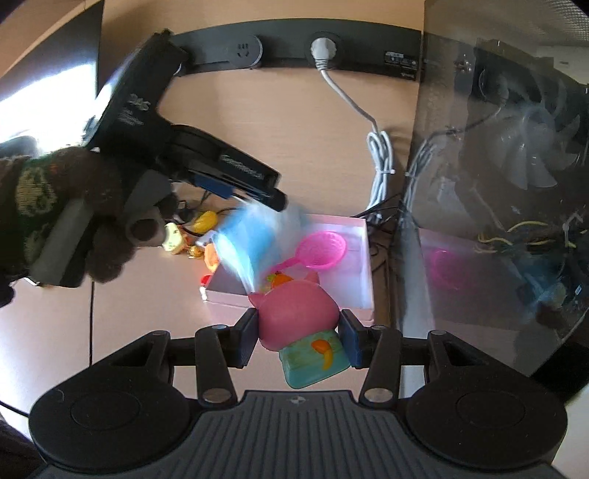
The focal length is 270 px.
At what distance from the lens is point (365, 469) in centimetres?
3.4

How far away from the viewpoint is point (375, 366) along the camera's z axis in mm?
67

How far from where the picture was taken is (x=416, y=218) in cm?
34.2

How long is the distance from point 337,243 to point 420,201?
0.148 metres

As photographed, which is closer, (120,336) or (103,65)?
(120,336)

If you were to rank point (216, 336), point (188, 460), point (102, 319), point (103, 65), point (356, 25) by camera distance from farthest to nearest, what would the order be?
point (103, 65) > point (102, 319) > point (356, 25) > point (216, 336) > point (188, 460)

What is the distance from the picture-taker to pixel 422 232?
316 millimetres

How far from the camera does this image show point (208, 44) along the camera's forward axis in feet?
1.151

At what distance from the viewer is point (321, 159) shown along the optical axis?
454 mm

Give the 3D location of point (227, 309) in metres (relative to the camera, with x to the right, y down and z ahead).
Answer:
(-0.092, 0.081, 0.332)

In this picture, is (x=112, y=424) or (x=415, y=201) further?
(x=415, y=201)

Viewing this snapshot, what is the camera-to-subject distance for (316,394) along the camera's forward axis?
56 millimetres

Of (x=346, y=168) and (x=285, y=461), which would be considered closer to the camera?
(x=285, y=461)

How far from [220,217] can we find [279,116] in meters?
0.251

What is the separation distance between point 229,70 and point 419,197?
1.242ft

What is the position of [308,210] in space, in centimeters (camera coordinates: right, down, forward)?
(1.8, -6.8, 51.7)

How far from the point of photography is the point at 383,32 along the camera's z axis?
0.292 metres

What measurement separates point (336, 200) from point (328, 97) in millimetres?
188

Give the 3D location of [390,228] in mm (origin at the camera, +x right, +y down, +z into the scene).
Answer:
(168, -32, 478)

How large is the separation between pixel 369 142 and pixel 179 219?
38.3cm

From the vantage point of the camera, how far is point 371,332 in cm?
9.4

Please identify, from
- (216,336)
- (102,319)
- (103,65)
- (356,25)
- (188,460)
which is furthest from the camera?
(103,65)

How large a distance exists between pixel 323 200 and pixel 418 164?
207 mm
